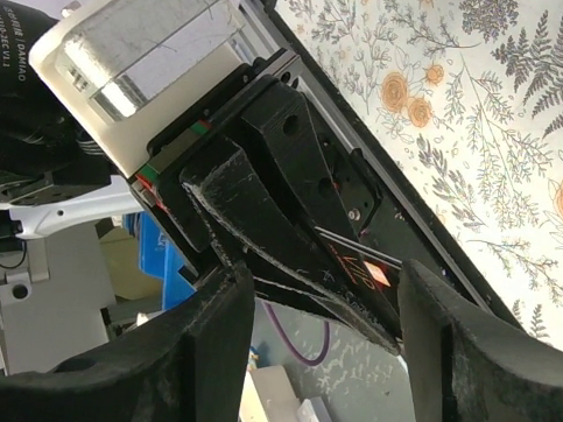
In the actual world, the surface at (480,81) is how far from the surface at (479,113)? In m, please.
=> approx. 0.027 meters
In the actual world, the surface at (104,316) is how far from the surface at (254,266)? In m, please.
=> approx. 2.387 meters
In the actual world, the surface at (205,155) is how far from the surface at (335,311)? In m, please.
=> approx. 0.096 meters
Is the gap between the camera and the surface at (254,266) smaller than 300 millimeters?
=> yes
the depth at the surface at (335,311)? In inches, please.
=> approx. 8.8 inches
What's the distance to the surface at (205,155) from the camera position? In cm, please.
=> approx. 17.1 centimeters
